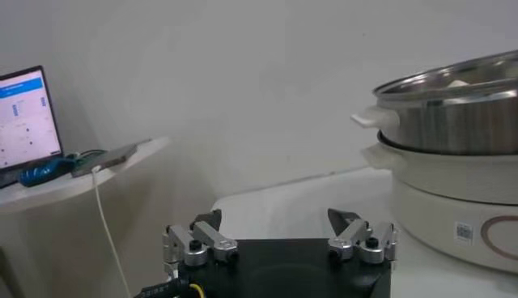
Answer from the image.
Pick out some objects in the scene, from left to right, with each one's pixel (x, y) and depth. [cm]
- laptop: [29, 134], 65.5 cm
- gray flat device: [112, 158], 42.9 cm
- white electric steamer pot: [447, 136], 28.0 cm

